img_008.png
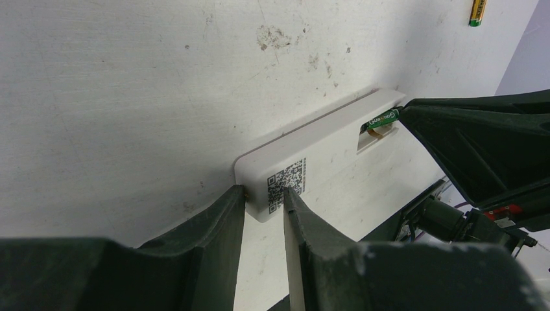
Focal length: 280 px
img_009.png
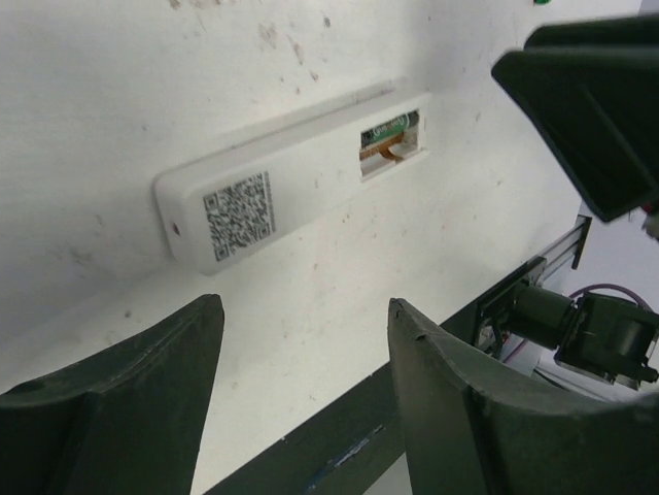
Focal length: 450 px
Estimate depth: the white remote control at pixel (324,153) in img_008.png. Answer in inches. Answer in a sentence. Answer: It's 6.6 inches away.
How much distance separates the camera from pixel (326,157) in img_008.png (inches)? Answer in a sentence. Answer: Pixel (326,157) in img_008.png sits about 6.7 inches away.
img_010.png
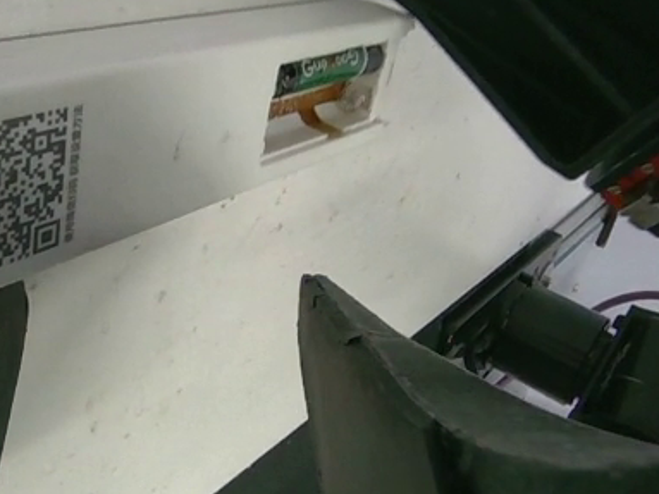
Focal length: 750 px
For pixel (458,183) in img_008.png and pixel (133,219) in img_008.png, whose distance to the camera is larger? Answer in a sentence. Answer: Pixel (458,183) in img_008.png is more distant.
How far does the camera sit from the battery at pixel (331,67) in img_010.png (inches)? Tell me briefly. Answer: Maybe 6.9 inches.
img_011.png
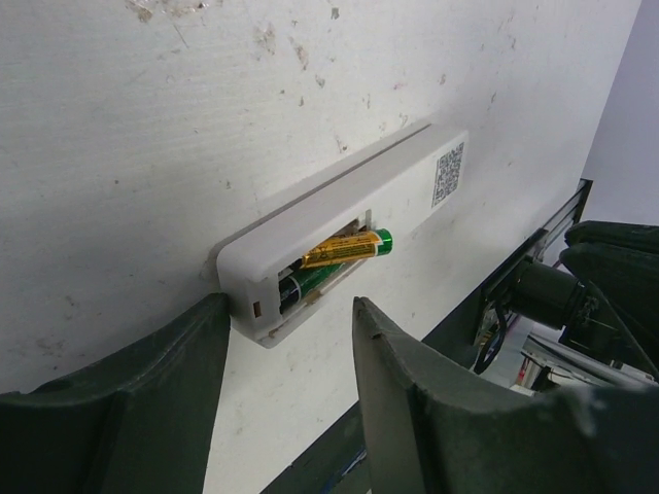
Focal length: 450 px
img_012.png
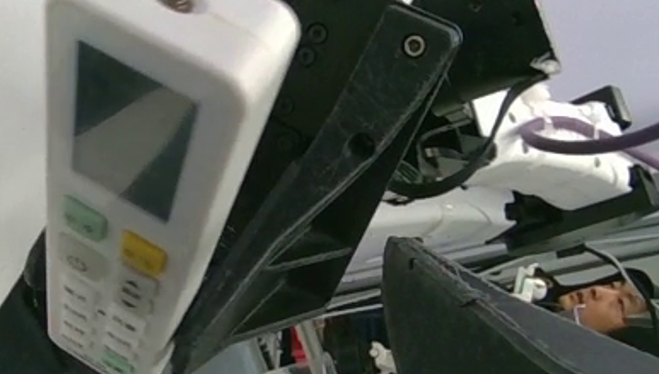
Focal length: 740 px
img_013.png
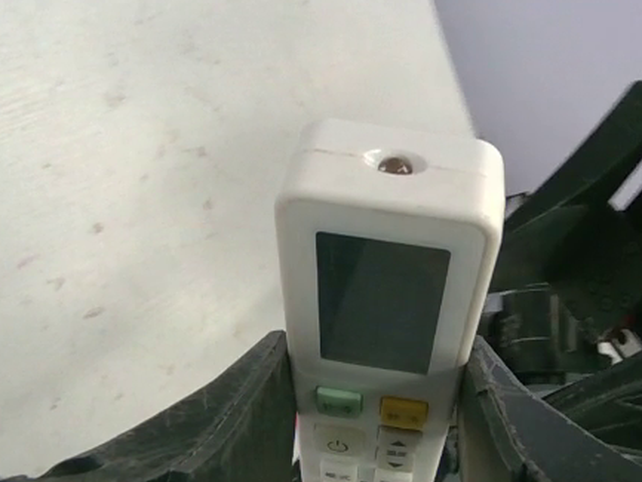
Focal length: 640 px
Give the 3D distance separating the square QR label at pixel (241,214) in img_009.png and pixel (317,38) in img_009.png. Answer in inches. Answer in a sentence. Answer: The distance is about 3.4 inches.
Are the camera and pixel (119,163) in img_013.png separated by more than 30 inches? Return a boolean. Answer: False
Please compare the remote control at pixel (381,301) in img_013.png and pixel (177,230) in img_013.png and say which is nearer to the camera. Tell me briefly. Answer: the remote control at pixel (381,301) in img_013.png
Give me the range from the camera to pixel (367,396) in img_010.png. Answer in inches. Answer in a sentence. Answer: It's roughly 3.7 inches from the lens.
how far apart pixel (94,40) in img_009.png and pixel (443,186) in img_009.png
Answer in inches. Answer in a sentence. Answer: It's about 9.4 inches.
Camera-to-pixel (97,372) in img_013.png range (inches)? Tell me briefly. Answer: Close to 13.4 inches.
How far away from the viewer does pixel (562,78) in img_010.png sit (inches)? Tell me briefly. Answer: Close to 7.0 inches.
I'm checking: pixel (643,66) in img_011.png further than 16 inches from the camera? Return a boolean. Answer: True
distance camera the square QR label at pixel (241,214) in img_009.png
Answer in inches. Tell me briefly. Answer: 6.3 inches, roughly.
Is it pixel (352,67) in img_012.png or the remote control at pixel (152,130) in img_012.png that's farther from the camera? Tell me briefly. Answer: pixel (352,67) in img_012.png
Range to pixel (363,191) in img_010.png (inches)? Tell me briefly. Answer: About 10.7 inches from the camera.
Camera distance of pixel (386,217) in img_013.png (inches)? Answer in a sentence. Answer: The camera is 3.8 inches from pixel (386,217) in img_013.png.
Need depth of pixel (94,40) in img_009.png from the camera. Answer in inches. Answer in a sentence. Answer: Its depth is about 4.9 inches.
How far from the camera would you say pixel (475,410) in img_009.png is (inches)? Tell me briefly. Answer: Looks like 2.6 inches.
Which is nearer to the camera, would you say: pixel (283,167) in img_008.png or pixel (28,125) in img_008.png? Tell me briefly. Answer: Should be pixel (28,125) in img_008.png.
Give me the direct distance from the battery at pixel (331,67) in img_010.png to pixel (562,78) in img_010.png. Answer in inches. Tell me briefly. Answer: 2.0 inches or so.
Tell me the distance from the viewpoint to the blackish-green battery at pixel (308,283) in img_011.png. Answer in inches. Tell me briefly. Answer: 6.0 inches, roughly.
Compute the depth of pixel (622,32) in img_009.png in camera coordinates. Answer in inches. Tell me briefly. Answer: 7.3 inches or so.
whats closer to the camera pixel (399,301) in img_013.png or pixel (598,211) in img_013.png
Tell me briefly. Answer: Looks like pixel (399,301) in img_013.png.
